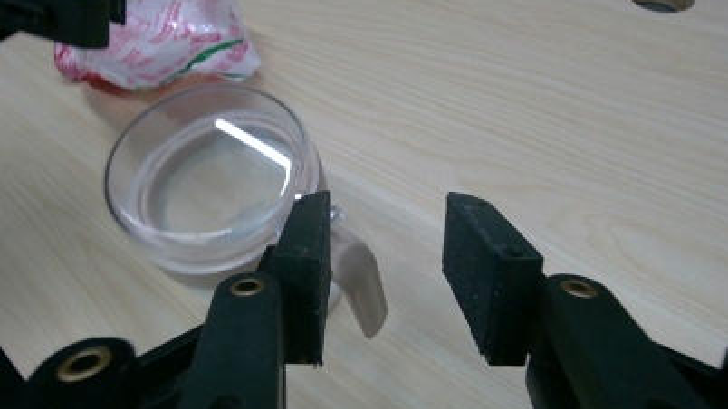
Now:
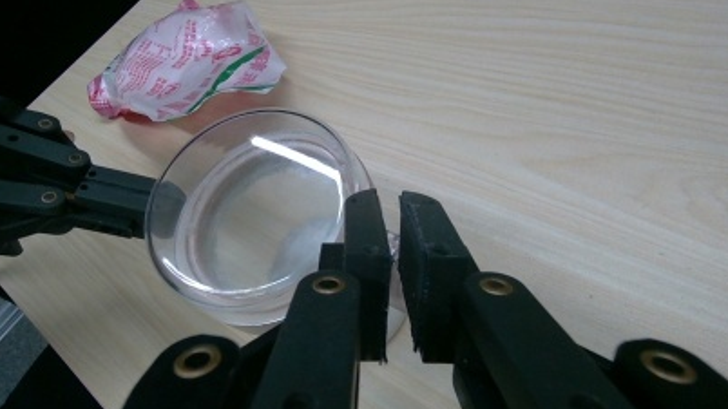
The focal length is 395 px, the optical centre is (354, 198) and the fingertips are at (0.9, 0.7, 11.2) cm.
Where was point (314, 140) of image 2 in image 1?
[276, 128]
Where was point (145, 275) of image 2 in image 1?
[84, 237]
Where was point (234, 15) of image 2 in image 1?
[219, 5]
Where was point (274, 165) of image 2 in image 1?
[231, 147]
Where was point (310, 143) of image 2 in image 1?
[271, 131]
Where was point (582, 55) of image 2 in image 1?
[524, 100]
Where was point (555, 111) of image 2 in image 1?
[495, 143]
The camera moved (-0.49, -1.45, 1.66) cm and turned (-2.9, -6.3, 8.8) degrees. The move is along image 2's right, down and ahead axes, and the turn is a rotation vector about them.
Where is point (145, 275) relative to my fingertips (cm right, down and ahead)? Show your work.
In image 1: (84, 237)
Lens distortion: small
With the camera's turn undone = (84, 237) rotated by (2.9, 6.3, -8.8) degrees = (152, 250)
Parallax in y = 250 - 275 = -25 px
Pixels from centre = 250 - 198 = 52 px
Depth = (focal length · move down - pixels from centre · move ahead) / parallax = (395 · (-1.45) - 52 · 1.66) / (-25) = (-572.75 - 86.32) / (-25) = -659.07 / (-25) = 26.4 cm
Right of the camera = (x - centre x) · depth / focal length = (145 - 354) · 26.4 / 395 = -14.0 cm
Down from the camera = (y - centre y) · depth / focal length = (275 - 198) · 26.4 / 395 = 5.1 cm
Offset = (right, down, depth) - fingertips = (-14.0, 5.1, 26.4) - (0.9, 0.7, 11.2) = (-14.9, 4.4, 15.2) cm
Is that point where the fingertips would close? no
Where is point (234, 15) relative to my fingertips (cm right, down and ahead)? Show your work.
In image 1: (219, 5)
Lens distortion: small
With the camera's turn undone = (219, 5) rotated by (2.9, 6.3, -8.8) degrees = (234, 7)
Parallax in y = 7 - 15 = -8 px, too small to triangulate
Estimated depth ≈ 29.2 cm
Right of the camera ≈ -8.9 cm
Down from the camera ≈ -13.7 cm
Offset = (right, down, depth) - fingertips = (-8.9, -13.7, 29.2) - (0.9, 0.7, 11.2) = (-9.8, -14.4, 18.0) cm
Is that point where the fingertips would close? no
